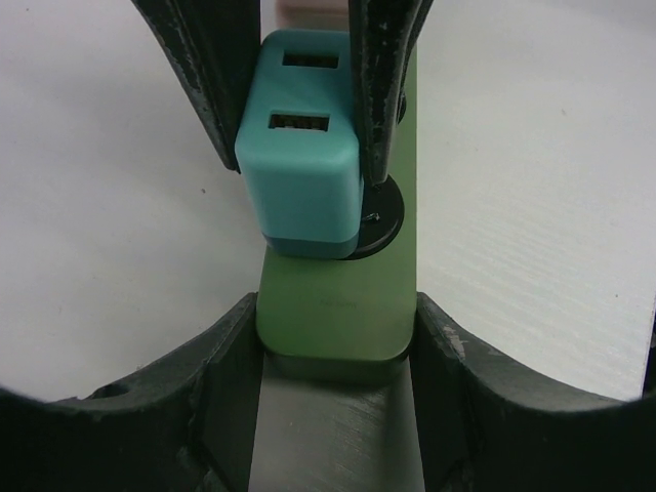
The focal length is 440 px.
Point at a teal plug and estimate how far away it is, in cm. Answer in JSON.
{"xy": [296, 142], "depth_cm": 8.9}
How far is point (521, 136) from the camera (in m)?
0.194
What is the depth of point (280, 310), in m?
0.123
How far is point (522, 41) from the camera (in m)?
0.223
